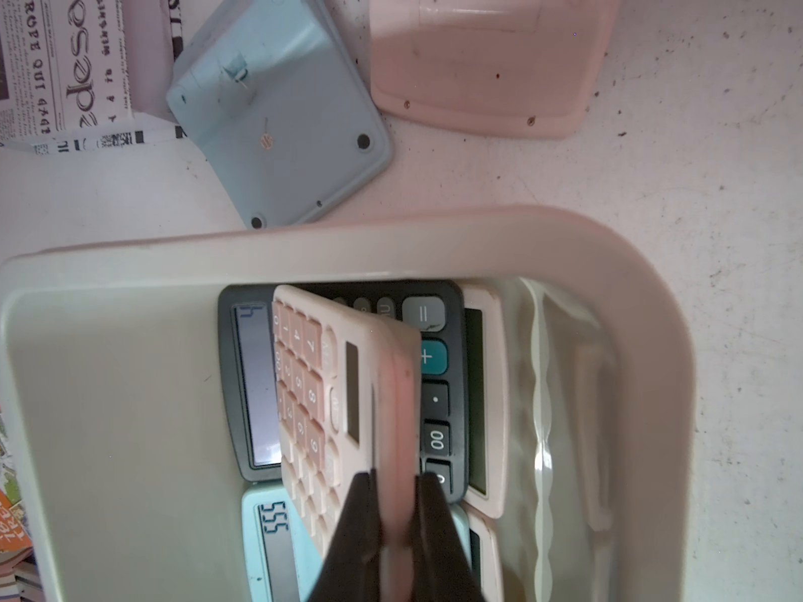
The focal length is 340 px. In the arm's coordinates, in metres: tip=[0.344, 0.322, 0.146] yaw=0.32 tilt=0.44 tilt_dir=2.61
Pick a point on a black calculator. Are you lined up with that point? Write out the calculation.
Black calculator: pixel (436, 396)
Going straight down, the gripper lands at: (404, 493)
Gap right in the picture ≈ -0.008 m (measured parallel to the ground, though from here the point appears right of the landing spot)
Gap up in the picture ≈ -0.008 m (measured parallel to the ground, though from here the point appears above the landing spot)
Picture right, in the arm's axes = (cos(yaw), sin(yaw)) = (cos(0.32), sin(0.32)) = (0.949, 0.315)
Picture up, in the arm's axes = (-sin(yaw), cos(yaw)) = (-0.315, 0.949)
Move = gap right × picture right + gap up × picture up = -0.008 × (0.949, 0.315) + (-0.008) × (-0.315, 0.949) = (-0.005, -0.010) m
New position = tip + move = (0.344, 0.322) + (-0.005, -0.010) = (0.339, 0.312) m
Distance to move = √((-0.005)² + (-0.010)²) = 0.011 m
Lined up (within 0.02 m)? 0.011 < 0.02, so yes
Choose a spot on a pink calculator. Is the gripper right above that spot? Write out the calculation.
Pink calculator: pixel (349, 385)
Going straight down, the gripper lands at: (404, 493)
Gap right in the picture ≈ -0.020 m
Gap up in the picture ≈ 0.025 m
Picture right, in the arm's axes = (cos(yaw), sin(yaw)) = (cos(0.32), sin(0.32)) = (0.949, 0.315)
Picture up, in the arm's axes = (-sin(yaw), cos(yaw)) = (-0.315, 0.949)
Move = gap right × picture right + gap up × picture up = -0.020 × (0.949, 0.315) + 0.025 × (-0.315, 0.949) = (-0.027, 0.017) m
New position = tip + move = (0.344, 0.322) + (-0.027, 0.017) = (0.317, 0.339) m
Distance to move = √((-0.027)² + 0.017²) = 0.032 m
Lined up (within 0.02 m)? 0.032 ≥ 0.02, so no
